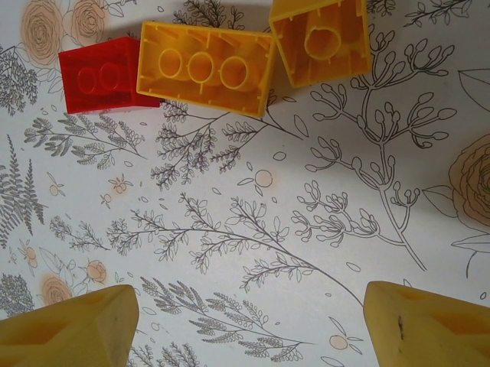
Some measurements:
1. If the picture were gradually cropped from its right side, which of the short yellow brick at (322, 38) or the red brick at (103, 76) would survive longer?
the red brick
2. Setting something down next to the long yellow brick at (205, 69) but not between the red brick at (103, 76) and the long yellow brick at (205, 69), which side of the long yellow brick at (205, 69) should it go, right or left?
right
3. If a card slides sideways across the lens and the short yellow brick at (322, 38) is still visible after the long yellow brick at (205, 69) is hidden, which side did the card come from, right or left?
left
